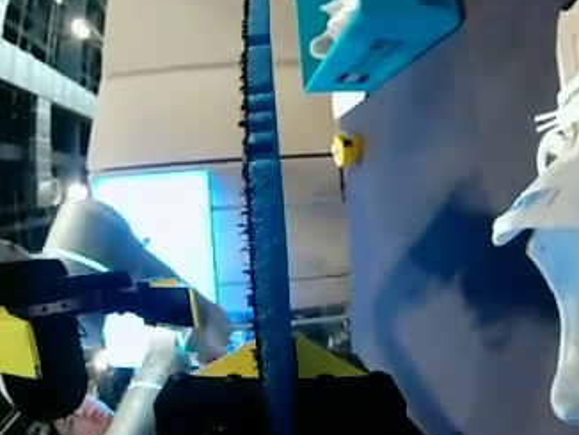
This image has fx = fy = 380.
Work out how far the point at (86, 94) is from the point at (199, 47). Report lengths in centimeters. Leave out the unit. 528.0
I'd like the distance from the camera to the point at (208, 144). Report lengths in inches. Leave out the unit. 79.6
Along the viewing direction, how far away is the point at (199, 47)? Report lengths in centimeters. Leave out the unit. 207.9
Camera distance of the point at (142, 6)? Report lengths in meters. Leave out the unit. 2.015
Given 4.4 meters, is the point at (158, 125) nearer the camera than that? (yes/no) yes
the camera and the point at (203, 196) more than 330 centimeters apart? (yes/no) no
